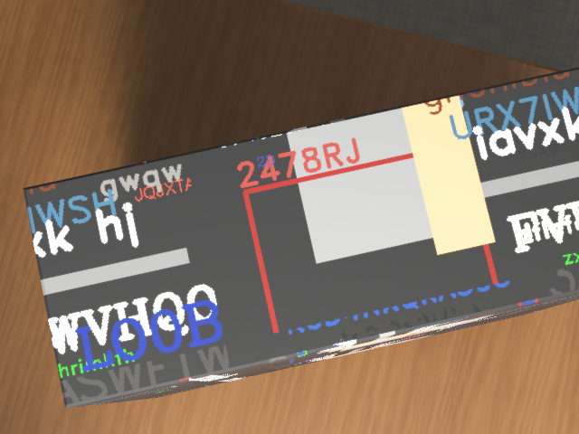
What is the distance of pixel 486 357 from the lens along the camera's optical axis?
50.3 centimetres

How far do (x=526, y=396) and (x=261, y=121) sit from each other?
0.171m

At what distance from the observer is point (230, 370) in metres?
0.295

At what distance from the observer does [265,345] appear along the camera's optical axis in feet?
0.969

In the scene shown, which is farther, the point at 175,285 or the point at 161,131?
the point at 161,131

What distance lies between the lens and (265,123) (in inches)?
20.38

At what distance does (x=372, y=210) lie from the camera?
301 mm

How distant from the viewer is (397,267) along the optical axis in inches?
11.75

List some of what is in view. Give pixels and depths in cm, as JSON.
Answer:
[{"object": "box", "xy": [311, 241], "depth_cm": 29.9}]

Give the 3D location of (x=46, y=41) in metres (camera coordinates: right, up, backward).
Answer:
(-0.112, 0.081, -0.523)

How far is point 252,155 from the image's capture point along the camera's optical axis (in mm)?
303

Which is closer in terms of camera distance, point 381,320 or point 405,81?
point 381,320

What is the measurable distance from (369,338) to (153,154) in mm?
242

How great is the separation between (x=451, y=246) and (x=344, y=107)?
8.97 inches

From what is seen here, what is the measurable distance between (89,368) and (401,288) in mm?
84

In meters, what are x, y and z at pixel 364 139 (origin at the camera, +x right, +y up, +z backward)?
(0.020, 0.021, -0.303)

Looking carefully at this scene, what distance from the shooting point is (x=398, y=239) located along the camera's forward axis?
11.79 inches
